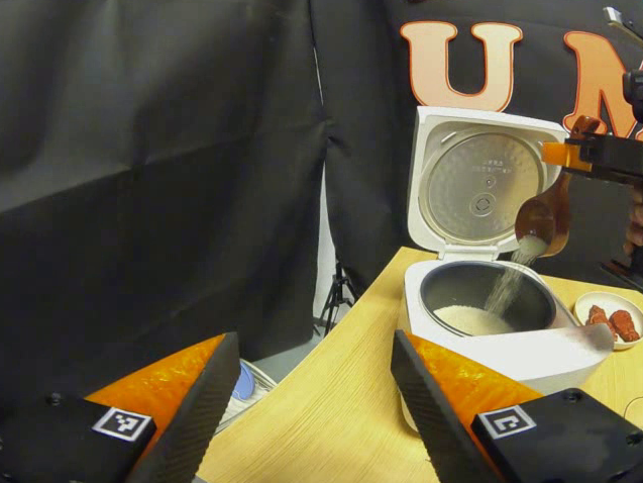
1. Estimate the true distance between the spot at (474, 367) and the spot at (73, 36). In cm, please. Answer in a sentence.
The straight-line distance between the spot at (474, 367) and the spot at (73, 36) is 67.6cm.
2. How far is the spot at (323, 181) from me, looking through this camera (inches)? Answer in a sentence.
The camera sees the spot at (323, 181) at a depth of 43.2in.
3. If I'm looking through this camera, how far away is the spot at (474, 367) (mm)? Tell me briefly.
From the lens, the spot at (474, 367) is about 109mm away.
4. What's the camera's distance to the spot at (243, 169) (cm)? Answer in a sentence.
The estimated depth of the spot at (243, 169) from the camera is 75.0cm.
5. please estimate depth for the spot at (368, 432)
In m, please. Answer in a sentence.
From where the picture was taken, the spot at (368, 432) is about 0.355m away.
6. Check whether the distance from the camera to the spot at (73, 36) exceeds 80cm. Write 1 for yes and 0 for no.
0
